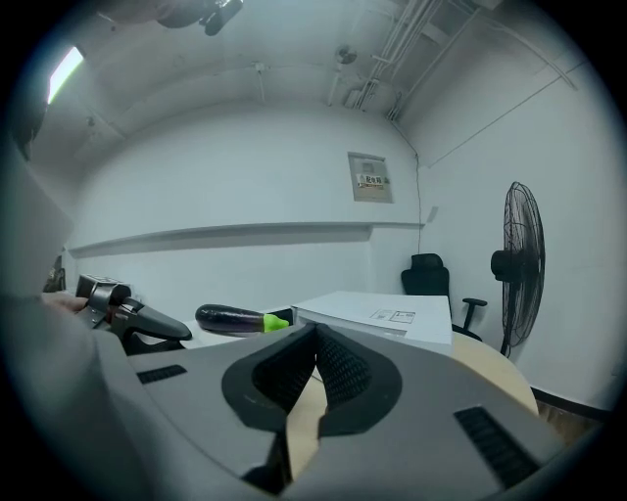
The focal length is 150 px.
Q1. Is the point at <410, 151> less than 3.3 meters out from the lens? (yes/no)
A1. Yes

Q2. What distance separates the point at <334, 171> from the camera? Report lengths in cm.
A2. 129.7 centimeters

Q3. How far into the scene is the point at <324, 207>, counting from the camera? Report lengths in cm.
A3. 124.1 centimeters

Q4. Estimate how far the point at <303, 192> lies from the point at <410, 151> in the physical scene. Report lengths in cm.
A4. 161.3 centimeters

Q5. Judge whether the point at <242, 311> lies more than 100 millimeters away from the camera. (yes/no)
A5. Yes

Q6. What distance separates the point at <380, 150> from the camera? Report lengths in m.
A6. 1.443 meters

